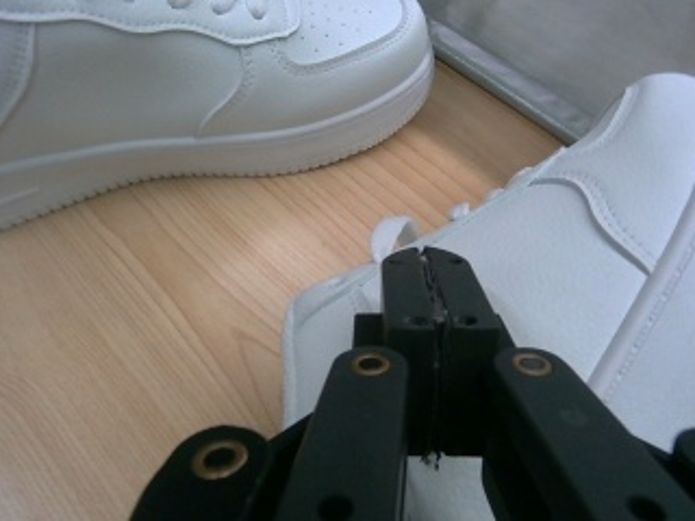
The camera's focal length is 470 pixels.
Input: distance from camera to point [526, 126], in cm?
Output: 26.9 cm from the camera.
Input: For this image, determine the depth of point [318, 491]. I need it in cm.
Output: Maybe 4.9 cm.
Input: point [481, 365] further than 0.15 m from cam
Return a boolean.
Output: false
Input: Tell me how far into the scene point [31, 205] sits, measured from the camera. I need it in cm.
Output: About 21.5 cm.
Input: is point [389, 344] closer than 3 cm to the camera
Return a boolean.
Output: false
